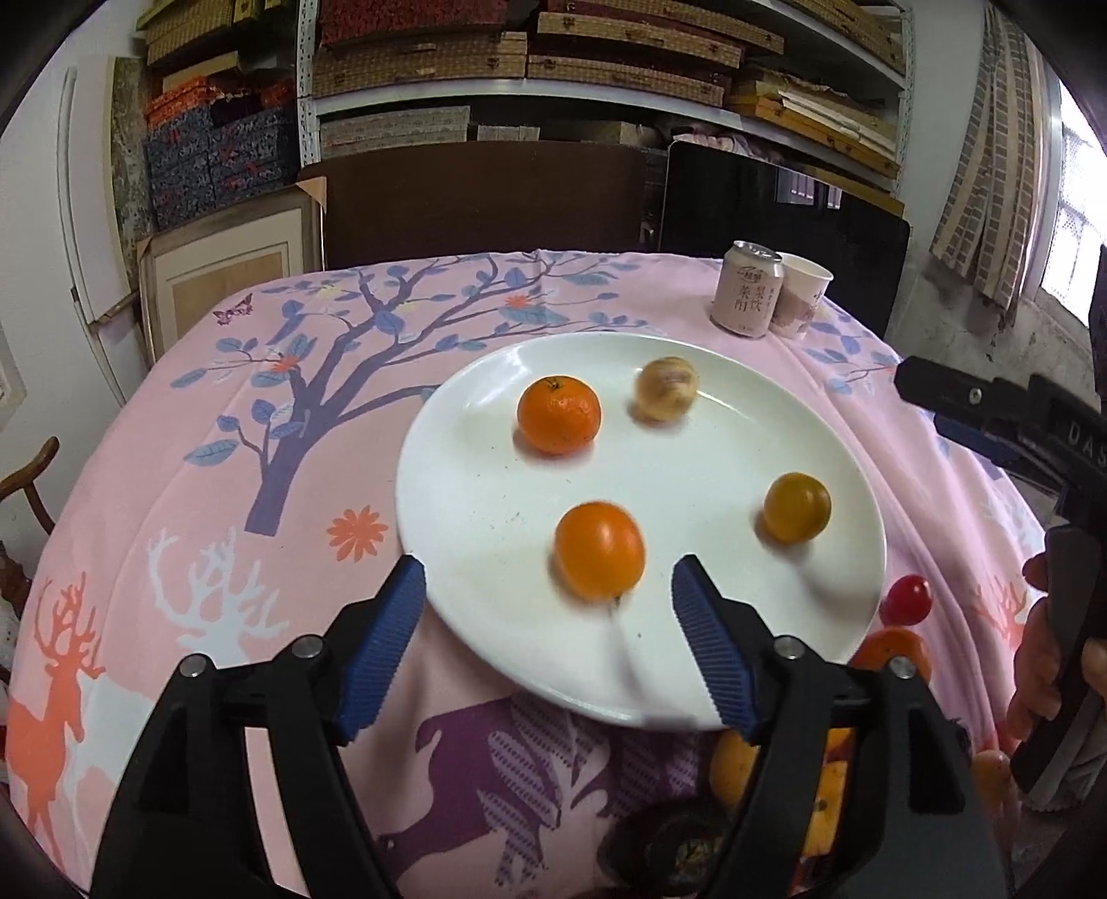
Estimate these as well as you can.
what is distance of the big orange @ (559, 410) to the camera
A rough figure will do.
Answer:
22cm
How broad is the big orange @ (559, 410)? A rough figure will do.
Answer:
4cm
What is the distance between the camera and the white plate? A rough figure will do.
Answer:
21cm
